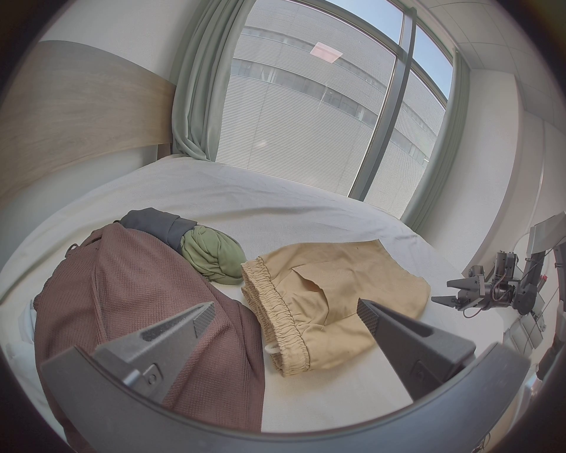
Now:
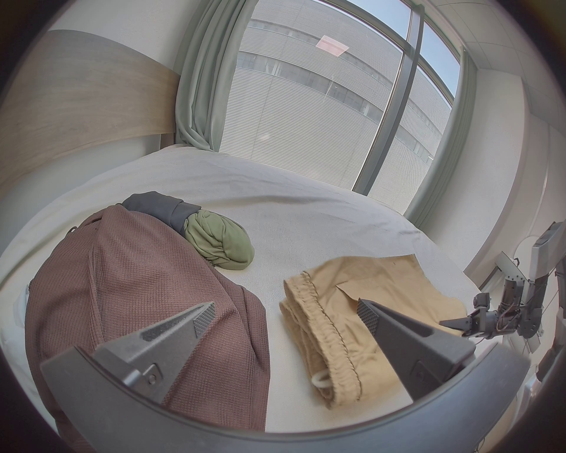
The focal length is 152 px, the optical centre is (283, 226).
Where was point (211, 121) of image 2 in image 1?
[207, 131]
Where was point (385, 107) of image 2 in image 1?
[379, 111]
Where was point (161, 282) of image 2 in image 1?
[161, 300]
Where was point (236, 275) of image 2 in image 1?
[232, 290]
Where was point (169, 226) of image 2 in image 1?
[167, 244]
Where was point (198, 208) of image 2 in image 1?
[194, 224]
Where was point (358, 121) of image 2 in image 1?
[354, 125]
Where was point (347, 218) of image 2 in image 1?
[342, 226]
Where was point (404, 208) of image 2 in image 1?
[401, 211]
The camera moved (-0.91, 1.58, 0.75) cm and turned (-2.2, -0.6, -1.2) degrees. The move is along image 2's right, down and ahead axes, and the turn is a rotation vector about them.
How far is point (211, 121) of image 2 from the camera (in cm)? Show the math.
Match in image 1: (207, 131)
Lens distortion: too large to triangulate
Depth by eye ≈ 80.6 cm
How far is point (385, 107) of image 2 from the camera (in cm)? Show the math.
Match in image 1: (379, 111)
Lens distortion: too large to triangulate
Depth by eye ≈ 100.7 cm
